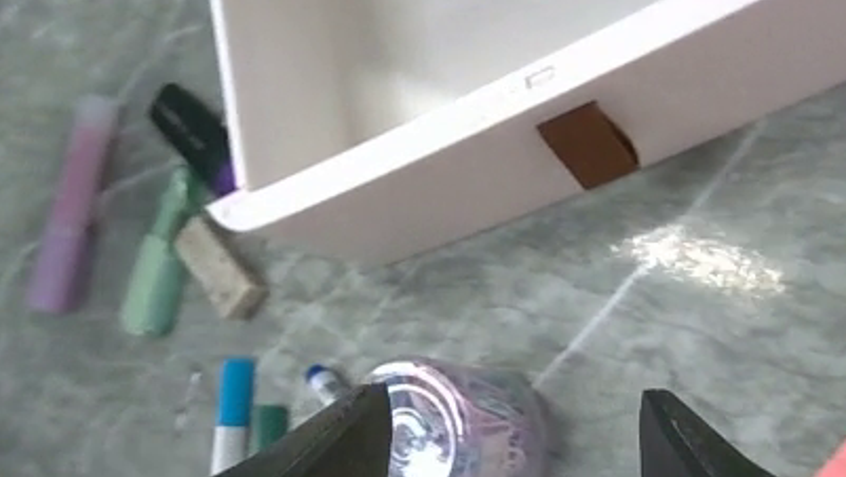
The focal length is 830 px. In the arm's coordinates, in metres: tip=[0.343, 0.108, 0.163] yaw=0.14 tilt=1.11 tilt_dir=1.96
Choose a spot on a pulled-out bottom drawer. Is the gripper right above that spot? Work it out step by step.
Pulled-out bottom drawer: pixel (693, 34)
Where the gripper would land: (724, 428)
Offset right in the image ≈ 0.015 m (as if seen from straight overhead; perspective puts the point's pixel left of the landing spot)
Offset up in the image ≈ 0.105 m
Image right, in the arm's axes = (cos(yaw), sin(yaw)) = (cos(0.14), sin(0.14)) = (0.990, 0.140)
Image up, in the arm's axes = (-sin(yaw), cos(yaw)) = (-0.140, 0.990)
Move = offset right × image right + offset up × image up = 0.015 × (0.990, 0.140) + 0.105 × (-0.140, 0.990) = (0.000, 0.106) m
Goal = tip + move = (0.343, 0.108) + (0.000, 0.106) = (0.343, 0.214) m
Length of the move = √(0.000² + 0.106²) = 0.106 m
Lined up (within 0.02 m)? 0.106 ≥ 0.02, so no
